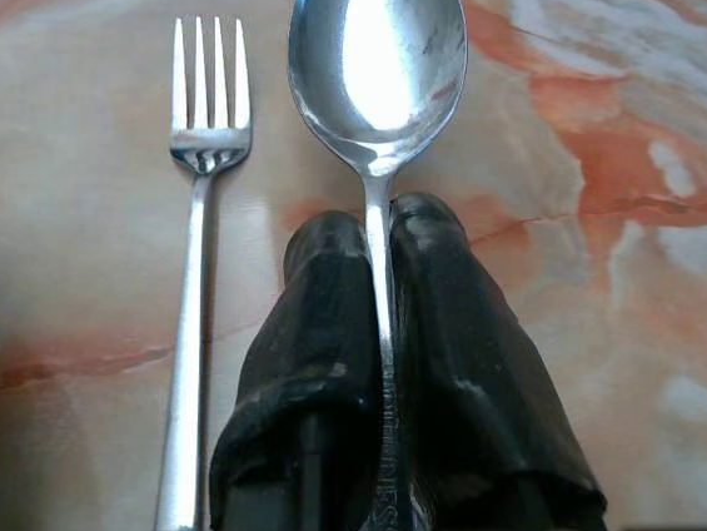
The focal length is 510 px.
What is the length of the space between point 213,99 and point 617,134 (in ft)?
0.400

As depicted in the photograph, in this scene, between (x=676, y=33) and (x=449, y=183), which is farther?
(x=676, y=33)

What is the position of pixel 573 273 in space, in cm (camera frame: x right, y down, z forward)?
(5.5, 0.2, 12.6)

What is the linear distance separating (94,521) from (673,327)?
12.7 cm

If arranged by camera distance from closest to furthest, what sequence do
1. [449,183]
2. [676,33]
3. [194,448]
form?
[194,448] → [449,183] → [676,33]

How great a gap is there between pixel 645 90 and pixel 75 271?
0.591 ft

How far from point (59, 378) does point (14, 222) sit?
4.5 centimetres

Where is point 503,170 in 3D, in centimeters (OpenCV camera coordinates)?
(4.2, -2.6, 14.1)

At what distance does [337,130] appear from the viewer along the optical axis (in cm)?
12.5

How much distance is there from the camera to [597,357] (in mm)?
113

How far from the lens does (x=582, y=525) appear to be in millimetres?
65

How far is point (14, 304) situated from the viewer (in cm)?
11.1

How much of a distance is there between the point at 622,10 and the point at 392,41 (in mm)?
134

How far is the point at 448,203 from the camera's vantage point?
131 millimetres

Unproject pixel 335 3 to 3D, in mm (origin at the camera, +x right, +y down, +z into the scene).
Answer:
(-4, -62, 120)

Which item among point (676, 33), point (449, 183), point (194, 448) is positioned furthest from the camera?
point (676, 33)

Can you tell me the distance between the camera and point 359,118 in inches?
4.88

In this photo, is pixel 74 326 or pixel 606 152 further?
pixel 606 152

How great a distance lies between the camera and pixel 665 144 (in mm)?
153

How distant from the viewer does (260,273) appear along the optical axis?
0.116 m

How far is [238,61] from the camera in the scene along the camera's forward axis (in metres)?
0.148

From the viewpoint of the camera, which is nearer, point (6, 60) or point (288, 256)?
point (288, 256)
